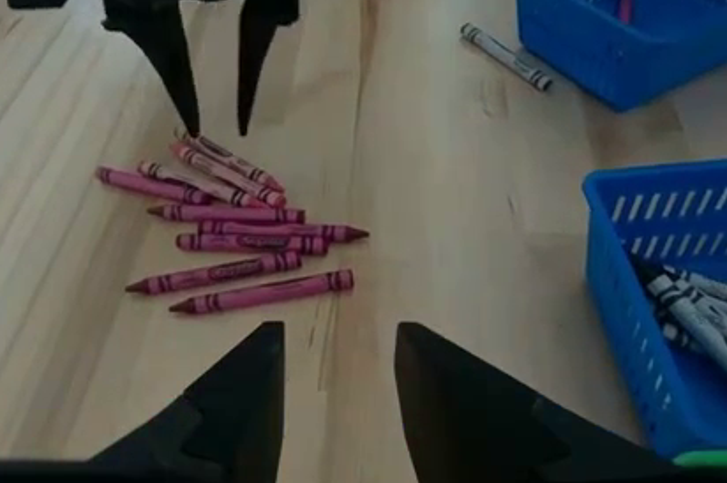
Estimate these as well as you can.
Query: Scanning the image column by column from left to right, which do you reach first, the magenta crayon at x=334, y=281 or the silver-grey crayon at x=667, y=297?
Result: the magenta crayon
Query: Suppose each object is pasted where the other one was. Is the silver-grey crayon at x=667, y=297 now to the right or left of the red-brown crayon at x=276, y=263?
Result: left
